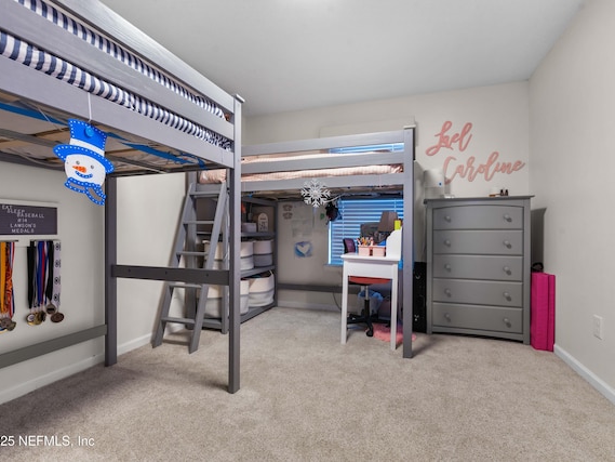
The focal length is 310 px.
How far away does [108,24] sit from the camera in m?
1.12

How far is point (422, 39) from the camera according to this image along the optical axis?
241 cm

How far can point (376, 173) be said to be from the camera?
2.45 metres

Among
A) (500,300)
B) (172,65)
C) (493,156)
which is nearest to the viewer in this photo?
(172,65)

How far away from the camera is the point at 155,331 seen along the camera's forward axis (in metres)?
2.75

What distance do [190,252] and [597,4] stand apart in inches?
133

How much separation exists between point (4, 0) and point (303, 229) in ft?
10.7

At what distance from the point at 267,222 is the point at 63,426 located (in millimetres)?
2740

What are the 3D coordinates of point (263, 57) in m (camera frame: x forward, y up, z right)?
(2.74, 1.50, -0.38)

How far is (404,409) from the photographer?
1644mm

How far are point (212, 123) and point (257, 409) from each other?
1.51 meters

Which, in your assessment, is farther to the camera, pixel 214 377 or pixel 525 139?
pixel 525 139

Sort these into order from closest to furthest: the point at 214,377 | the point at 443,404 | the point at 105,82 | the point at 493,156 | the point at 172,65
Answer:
the point at 105,82
the point at 172,65
the point at 443,404
the point at 214,377
the point at 493,156

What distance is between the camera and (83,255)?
7.27 ft

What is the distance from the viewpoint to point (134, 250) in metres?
2.59

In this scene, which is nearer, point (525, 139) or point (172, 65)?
point (172, 65)

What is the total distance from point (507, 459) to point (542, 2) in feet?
8.67

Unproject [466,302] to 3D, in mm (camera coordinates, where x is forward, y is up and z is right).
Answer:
(2754, -639, 1426)

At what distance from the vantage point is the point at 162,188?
285 cm

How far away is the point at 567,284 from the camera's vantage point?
2237mm

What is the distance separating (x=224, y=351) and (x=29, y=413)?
3.68 ft

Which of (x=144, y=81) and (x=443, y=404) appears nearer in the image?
(x=144, y=81)

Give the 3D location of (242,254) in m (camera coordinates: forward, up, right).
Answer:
(3.30, -0.25, -0.67)
